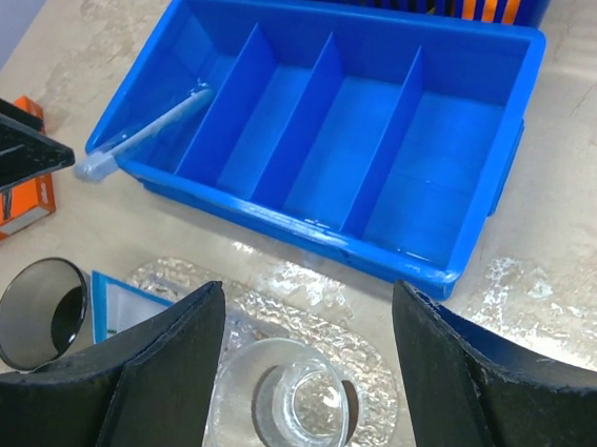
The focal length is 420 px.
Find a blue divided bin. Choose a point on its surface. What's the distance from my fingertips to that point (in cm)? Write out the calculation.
Where the fingertips would meet: pixel (306, 289), depth ≈ 14.9 cm
Blue divided bin: pixel (357, 136), depth ≈ 39.4 cm
Ahead = object depth - fingertip depth = 39.4 - 14.9 = 24.5 cm
Right of the fingertips ≈ 4.6 cm
Down from the fingertips ≈ -11.7 cm
Distance = √(ahead² + right² + down²) = √(24.5² + 4.6² + (-11.7)²) = 27.5 cm
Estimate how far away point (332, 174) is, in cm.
38.9
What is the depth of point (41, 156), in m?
0.282
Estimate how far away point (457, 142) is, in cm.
36.5
